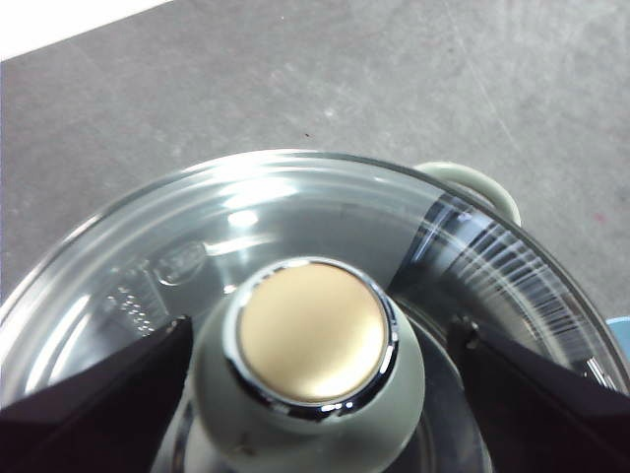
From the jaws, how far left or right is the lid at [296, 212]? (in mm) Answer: left 13 millimetres
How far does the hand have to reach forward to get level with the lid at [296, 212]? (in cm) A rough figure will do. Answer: 10 centimetres
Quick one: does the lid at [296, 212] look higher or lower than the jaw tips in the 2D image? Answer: higher
